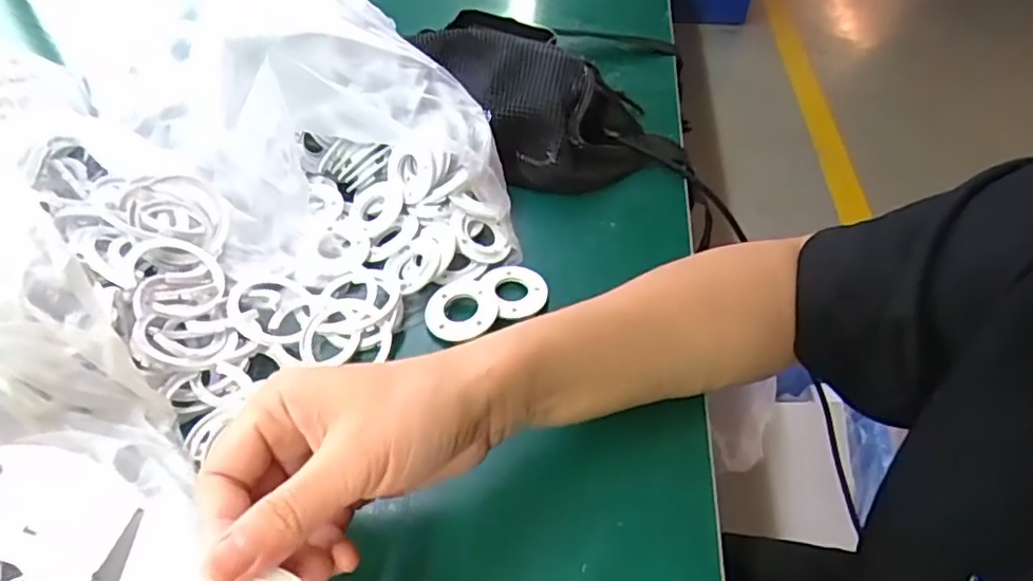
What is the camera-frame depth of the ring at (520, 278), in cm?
41.1
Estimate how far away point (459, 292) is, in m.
0.393
